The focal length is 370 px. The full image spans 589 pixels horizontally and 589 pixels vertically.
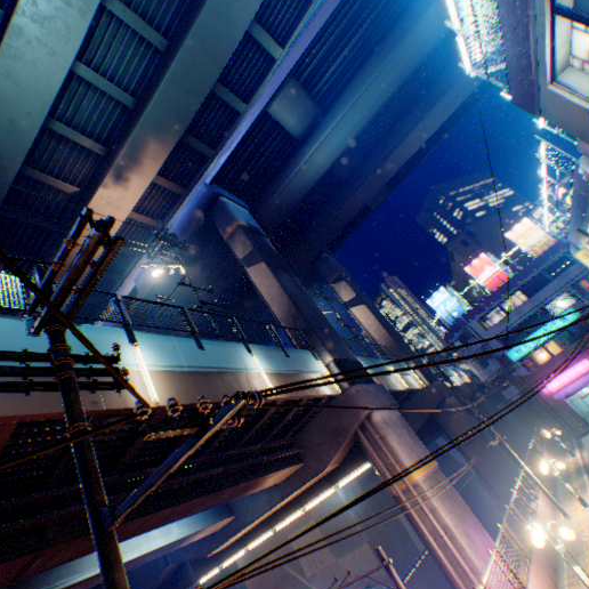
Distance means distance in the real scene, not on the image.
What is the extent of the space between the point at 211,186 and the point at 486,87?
26015 mm

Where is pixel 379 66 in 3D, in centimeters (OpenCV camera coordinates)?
(523, -1421, 2413)

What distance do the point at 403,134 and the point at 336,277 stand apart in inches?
505

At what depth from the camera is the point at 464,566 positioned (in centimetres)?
1317

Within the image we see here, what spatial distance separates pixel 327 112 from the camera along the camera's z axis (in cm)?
2580

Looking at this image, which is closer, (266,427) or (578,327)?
(266,427)

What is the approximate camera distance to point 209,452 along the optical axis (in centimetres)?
1348

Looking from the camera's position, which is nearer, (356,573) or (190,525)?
(190,525)

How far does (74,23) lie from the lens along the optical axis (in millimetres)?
13562

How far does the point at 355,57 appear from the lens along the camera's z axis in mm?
24229

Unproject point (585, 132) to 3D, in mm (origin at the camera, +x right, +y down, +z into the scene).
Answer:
(8640, -4785, 11808)

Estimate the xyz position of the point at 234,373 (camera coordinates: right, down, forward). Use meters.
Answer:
(-2.08, 2.74, 12.25)

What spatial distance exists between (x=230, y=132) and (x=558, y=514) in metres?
26.7

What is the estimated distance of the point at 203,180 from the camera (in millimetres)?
25239

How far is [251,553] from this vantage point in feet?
96.2

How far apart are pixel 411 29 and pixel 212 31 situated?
44.2 feet

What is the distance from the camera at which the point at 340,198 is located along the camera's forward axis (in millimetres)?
31934

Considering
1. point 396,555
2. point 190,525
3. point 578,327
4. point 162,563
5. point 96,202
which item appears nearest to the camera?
point 190,525

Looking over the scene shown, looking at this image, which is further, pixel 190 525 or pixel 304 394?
pixel 190 525

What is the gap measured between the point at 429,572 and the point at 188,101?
115 feet

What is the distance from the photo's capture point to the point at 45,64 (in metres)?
13.9

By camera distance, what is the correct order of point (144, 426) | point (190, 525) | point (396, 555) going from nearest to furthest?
point (144, 426) < point (190, 525) < point (396, 555)

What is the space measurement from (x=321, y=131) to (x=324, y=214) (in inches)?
313
